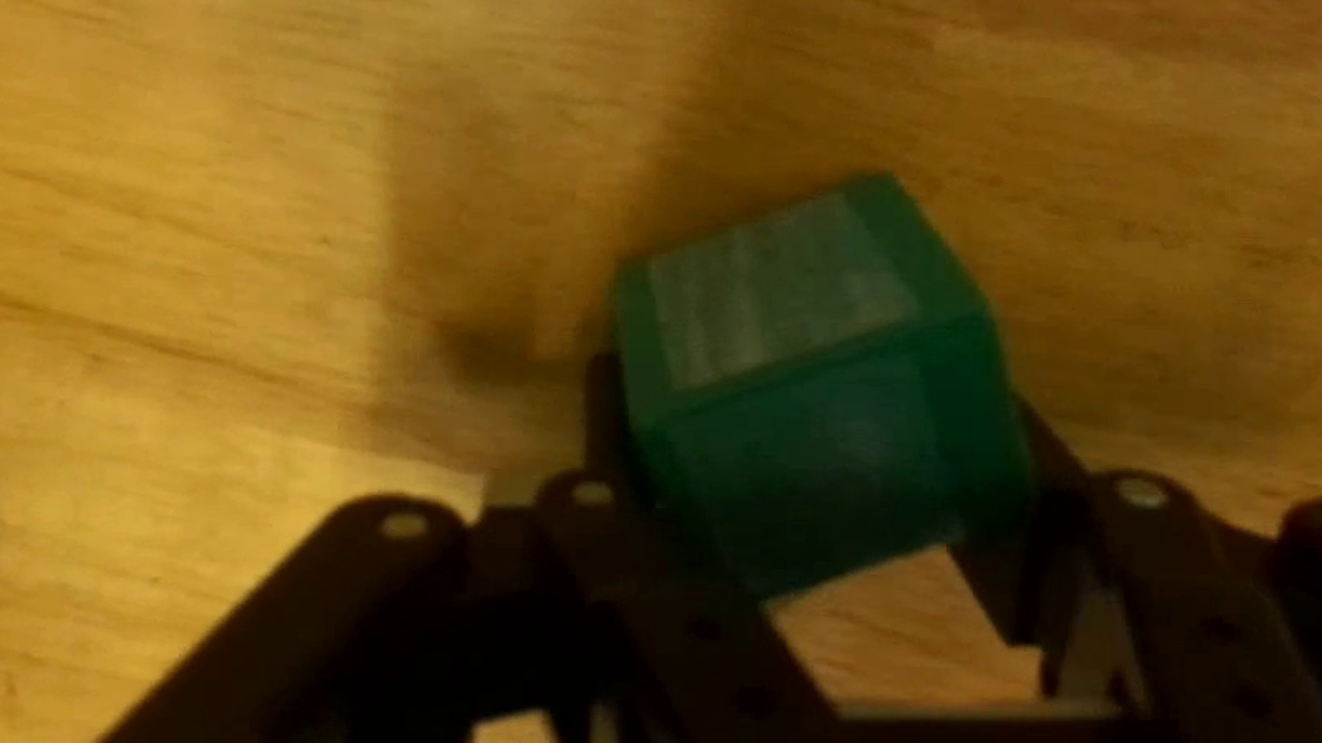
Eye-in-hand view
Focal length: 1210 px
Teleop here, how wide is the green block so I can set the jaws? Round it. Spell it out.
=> four centimetres
